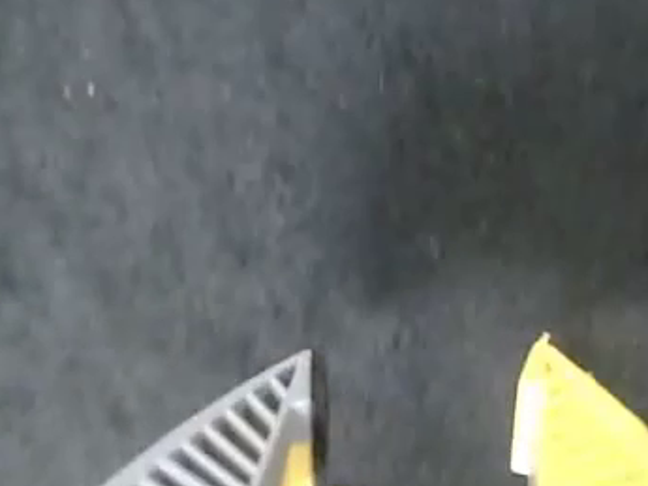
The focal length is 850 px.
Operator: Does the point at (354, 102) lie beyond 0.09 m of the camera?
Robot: Yes.
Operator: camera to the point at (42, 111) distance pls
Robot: 0.134 m or so.
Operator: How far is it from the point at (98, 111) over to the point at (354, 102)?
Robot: Approximately 0.039 m.
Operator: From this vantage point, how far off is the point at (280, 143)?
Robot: About 0.133 m from the camera.
